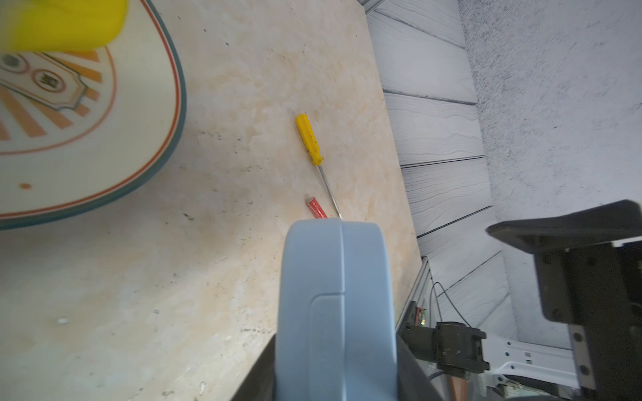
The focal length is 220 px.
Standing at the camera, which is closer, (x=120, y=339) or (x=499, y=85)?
(x=120, y=339)

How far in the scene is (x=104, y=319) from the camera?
0.467 ft

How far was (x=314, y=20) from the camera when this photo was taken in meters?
0.394

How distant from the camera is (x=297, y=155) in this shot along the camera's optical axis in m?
0.311

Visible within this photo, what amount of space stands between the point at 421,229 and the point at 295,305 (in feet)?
2.407

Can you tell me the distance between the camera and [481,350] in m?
0.401

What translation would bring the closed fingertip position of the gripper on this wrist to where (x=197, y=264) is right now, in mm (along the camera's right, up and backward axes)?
(-111, 9, -95)

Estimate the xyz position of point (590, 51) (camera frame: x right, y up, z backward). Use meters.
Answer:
(0.524, 0.305, -0.450)

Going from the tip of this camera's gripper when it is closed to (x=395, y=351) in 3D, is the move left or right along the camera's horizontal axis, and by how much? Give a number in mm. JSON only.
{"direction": "right", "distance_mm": 20}

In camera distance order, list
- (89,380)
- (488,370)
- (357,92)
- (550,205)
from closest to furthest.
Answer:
1. (89,380)
2. (488,370)
3. (357,92)
4. (550,205)

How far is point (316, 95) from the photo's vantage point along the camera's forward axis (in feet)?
1.209

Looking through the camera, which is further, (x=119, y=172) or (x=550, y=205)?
(x=550, y=205)

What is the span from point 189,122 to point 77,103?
0.227ft

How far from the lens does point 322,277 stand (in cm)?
7.2

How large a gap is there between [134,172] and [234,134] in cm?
10.5

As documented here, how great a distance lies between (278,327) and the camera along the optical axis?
6.8 centimetres

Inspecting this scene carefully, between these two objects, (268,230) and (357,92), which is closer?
(268,230)

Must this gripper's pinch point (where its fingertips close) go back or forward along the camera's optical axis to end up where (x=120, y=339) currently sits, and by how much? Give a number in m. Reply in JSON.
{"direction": "forward", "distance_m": 0.052}

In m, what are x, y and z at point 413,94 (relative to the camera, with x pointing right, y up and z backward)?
(0.237, 0.309, -0.626)

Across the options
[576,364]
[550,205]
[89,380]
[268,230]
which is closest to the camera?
[89,380]

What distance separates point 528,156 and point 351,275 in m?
0.696

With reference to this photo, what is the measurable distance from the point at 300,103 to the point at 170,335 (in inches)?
11.73

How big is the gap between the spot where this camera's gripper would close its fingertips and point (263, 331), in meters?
0.167

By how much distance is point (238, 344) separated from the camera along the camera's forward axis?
8.27 inches

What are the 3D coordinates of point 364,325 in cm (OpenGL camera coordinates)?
(1.1, -3.2, -6.8)

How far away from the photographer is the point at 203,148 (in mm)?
207

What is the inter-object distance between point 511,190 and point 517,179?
3.1 centimetres
